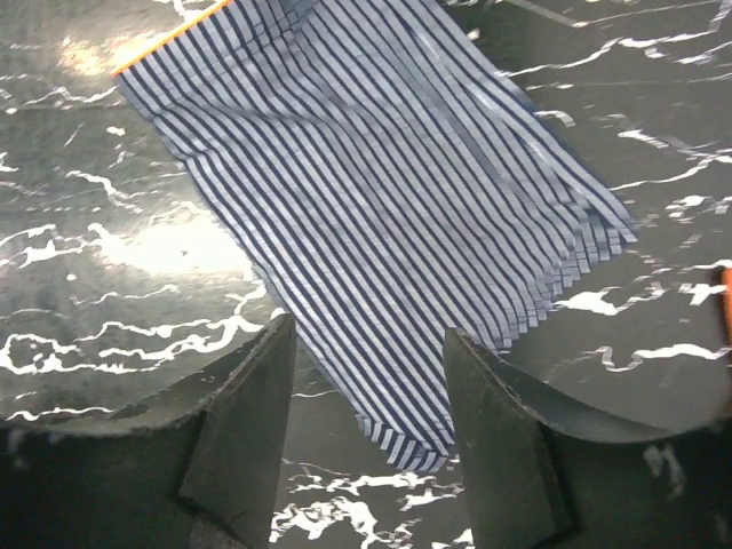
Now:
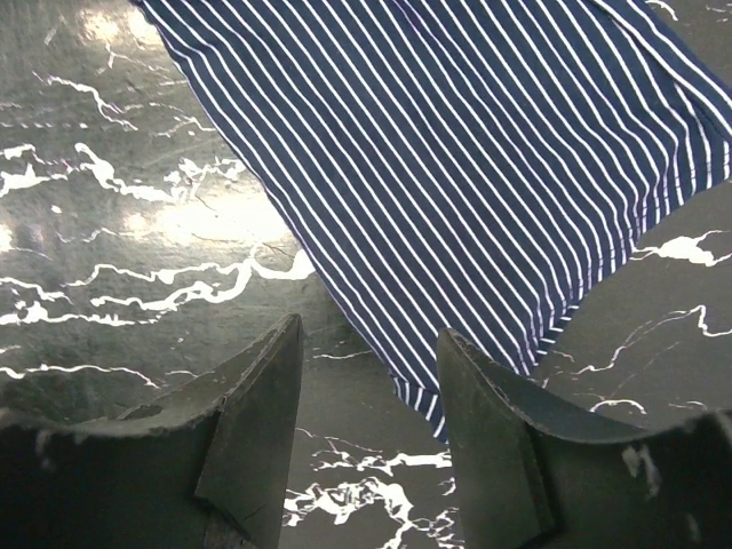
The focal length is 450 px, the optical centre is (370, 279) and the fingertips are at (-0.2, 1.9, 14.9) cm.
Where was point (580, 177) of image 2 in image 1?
[503, 254]
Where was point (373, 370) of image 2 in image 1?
[339, 407]
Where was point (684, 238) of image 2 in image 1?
[587, 293]
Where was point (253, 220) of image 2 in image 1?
[238, 285]
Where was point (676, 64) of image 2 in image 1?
[573, 171]
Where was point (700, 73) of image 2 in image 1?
[592, 179]
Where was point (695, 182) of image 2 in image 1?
[596, 255]
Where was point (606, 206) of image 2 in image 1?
[526, 275]
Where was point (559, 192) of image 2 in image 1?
[485, 266]
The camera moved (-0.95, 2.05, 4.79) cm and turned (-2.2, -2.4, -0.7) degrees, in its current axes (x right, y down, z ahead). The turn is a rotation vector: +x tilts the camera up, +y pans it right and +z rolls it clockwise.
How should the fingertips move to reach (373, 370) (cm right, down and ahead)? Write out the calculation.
Same point in image 1: (339, 407)
Lens distortion: small
With the camera's turn undone = (339, 407) rotated by (2.2, 2.4, 0.7) degrees = (357, 388)
Parallax in y = 388 - 370 = 18 px
Pixels from centre = 388 - 279 = 109 px
Depth = (focal length * move down - pixels from centre * move ahead) / parallax = (450 * 2.05 - 109 * 4.79) / 18 = (922.5 - 522.11) / 18 = 400.39 / 18 = 22.2 cm
Right of the camera = (x - centre x) * depth / focal length = (373 - 370) * 22.2 / 450 = 0.1 cm
Down from the camera = (y - centre y) * depth / focal length = (370 - 279) * 22.2 / 450 = 4.5 cm
Offset = (right, down, depth) - fingertips = (0.1, 4.5, 22.2) - (-0.2, 1.9, 14.9) = (0.3, 2.6, 7.3) cm
Would closing now pinch that exact spot? no
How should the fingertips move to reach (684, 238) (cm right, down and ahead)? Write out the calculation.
Same point in image 1: (587, 293)
Lens distortion: small
With the camera's turn undone = (587, 293) rotated by (2.2, 2.4, 0.7) degrees = (611, 279)
Parallax in x = 611 - 684 = -73 px
Pixels from centre = 611 - 370 = 241 px
Depth = (focal length * move right - pixels from centre * move ahead) / parallax = (450 * (-0.95) - 241 * 4.79) / (-73) = (-427.5 - 1154.39) / (-73) = -1581.89 / (-73) = 21.7 cm
Right of the camera ≈ 15.4 cm
Down from the camera ≈ -2.0 cm
Offset = (right, down, depth) - fingertips = (15.4, -2.0, 21.7) - (-0.2, 1.9, 14.9) = (15.6, -3.9, 6.8) cm
Would closing now pinch that exact spot? no
